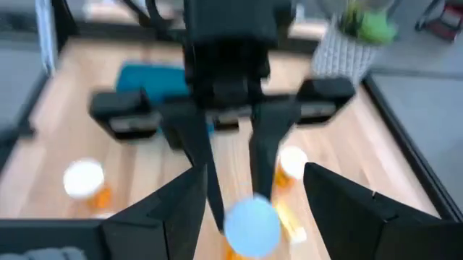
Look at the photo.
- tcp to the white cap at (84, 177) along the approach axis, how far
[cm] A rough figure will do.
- approx. 16 centimeters
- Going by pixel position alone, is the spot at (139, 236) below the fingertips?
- yes
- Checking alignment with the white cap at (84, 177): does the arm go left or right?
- left
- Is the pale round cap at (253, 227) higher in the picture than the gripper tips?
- no
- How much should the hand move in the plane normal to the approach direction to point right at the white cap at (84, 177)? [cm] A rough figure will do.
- left 20 centimeters / down 10 centimeters
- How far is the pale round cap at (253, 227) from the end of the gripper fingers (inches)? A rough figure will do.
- approx. 1 inch
